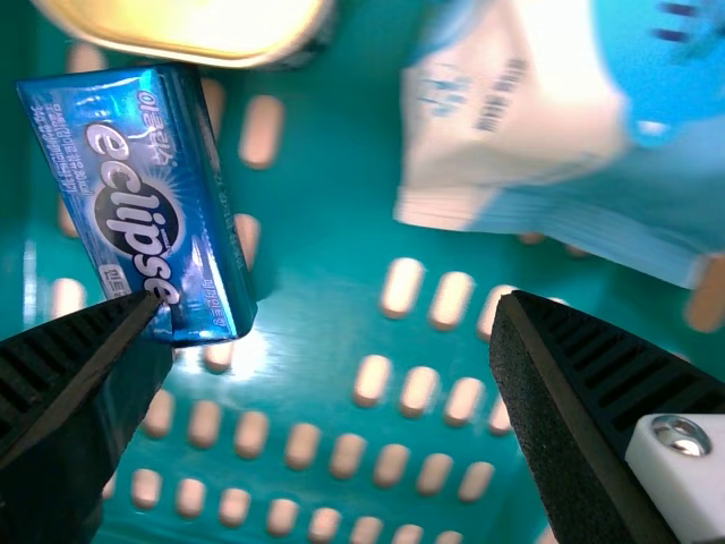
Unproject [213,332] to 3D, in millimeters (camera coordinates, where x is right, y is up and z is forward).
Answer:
(-42, -19, 125)

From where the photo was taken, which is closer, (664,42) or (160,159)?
(664,42)

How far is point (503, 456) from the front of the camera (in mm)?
175

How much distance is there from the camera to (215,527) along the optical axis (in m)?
0.183

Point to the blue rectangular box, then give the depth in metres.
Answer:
(142, 209), 0.114 metres

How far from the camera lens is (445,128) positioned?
3.69 inches

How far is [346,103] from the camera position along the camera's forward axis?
5.23 inches

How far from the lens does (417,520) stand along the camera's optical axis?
0.605ft

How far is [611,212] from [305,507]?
15.8 cm

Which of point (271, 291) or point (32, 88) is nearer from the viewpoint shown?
point (32, 88)

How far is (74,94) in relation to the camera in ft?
0.341

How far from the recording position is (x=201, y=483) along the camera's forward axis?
0.579 feet

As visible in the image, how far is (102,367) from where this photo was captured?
0.086 metres

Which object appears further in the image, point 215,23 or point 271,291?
point 271,291

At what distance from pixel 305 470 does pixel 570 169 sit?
14.7 centimetres

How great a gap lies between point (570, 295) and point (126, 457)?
0.587 ft

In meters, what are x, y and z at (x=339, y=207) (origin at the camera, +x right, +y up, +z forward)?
(-0.008, 0.018, 0.143)

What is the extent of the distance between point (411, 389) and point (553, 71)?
0.118 meters
